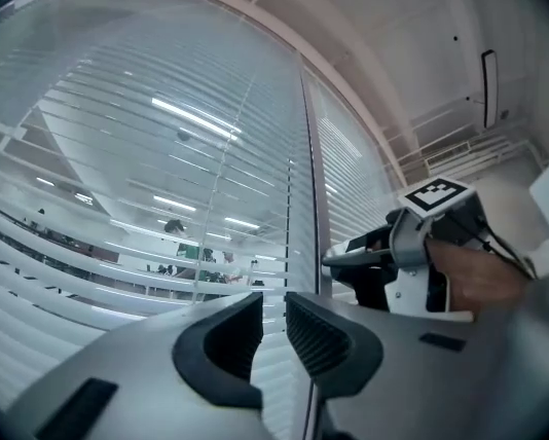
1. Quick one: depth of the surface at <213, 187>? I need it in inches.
I'd estimate 7.2 in.
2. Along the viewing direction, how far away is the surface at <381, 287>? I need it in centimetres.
Close to 13.6 cm.
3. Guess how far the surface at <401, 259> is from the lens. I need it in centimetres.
Around 10.0 cm.
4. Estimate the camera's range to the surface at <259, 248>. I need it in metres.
About 0.205 m from the camera.
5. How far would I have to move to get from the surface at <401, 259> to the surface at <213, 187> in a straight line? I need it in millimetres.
About 207 mm, straight-line.
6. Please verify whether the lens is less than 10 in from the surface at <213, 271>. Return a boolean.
true
